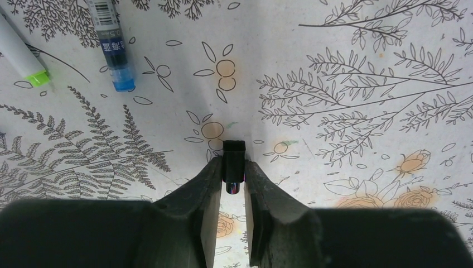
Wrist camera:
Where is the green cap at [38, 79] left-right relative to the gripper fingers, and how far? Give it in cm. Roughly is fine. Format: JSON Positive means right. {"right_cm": -9}
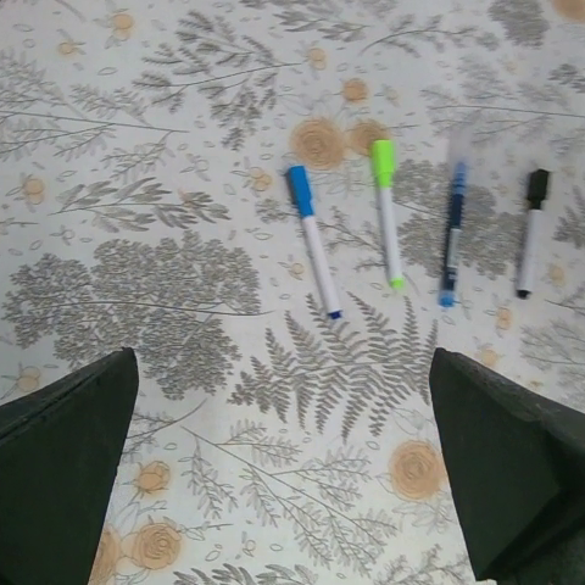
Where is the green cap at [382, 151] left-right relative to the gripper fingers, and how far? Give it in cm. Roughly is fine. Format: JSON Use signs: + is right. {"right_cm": 7}
